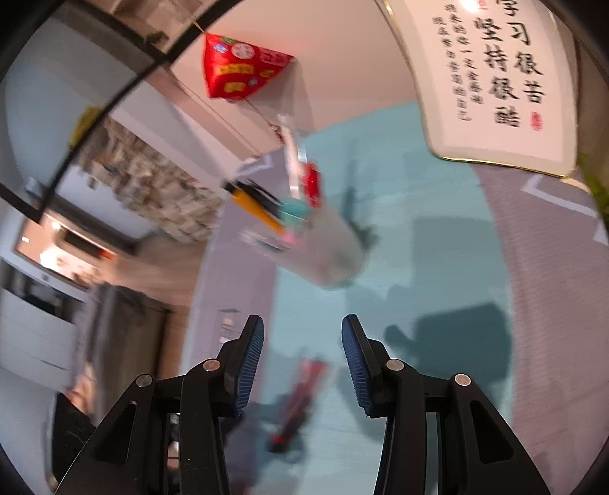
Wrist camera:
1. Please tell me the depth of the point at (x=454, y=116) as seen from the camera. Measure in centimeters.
about 17.3 centimeters
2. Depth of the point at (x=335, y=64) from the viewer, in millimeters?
about 386 millimeters
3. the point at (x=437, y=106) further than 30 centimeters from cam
nope
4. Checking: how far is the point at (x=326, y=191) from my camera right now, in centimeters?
about 30.0 centimeters
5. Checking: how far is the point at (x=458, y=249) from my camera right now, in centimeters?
about 17.9 centimeters
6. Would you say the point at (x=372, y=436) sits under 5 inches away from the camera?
nope
